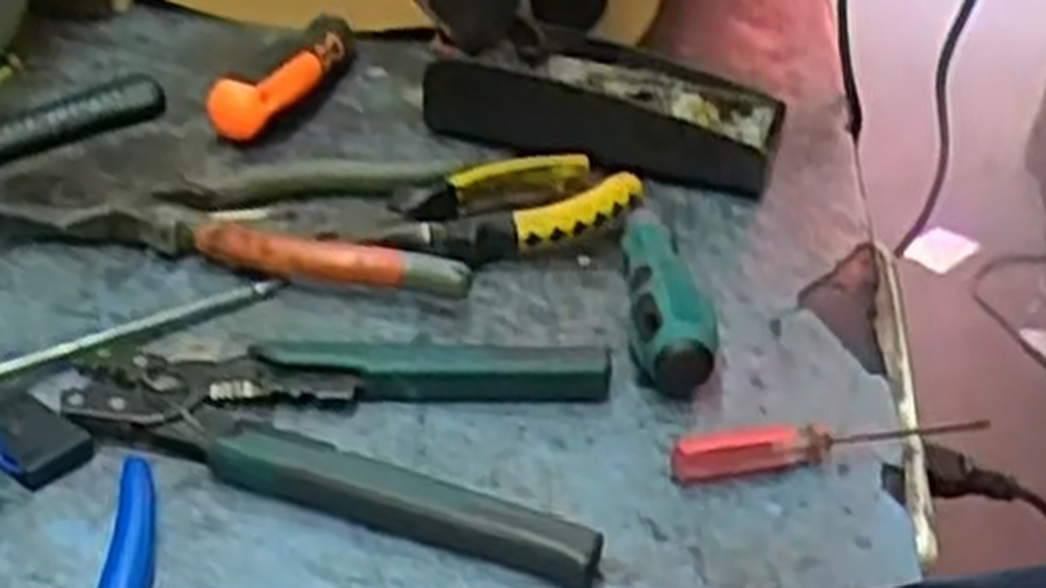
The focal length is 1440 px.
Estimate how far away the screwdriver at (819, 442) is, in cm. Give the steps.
Edge pixels: (669, 462), (988, 422)
True span across the view ≈ 11.1 cm
Span in the image = sqrt((988 - 669)^2 + (462 - 422)^2) = 321 px
Distance from the camera = focal length * true span / span in the image = 1440 * 11.1 / 321 = 49.8 cm
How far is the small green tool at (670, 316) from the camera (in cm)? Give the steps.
Edge pixels: (658, 217), (674, 400)
True span across the view ≈ 7.1 cm
Span in the image = sqrt((674 - 658)^2 + (400 - 217)^2) = 184 px
Distance from the camera = focal length * true span / span in the image = 1440 * 7.1 / 184 = 55.6 cm
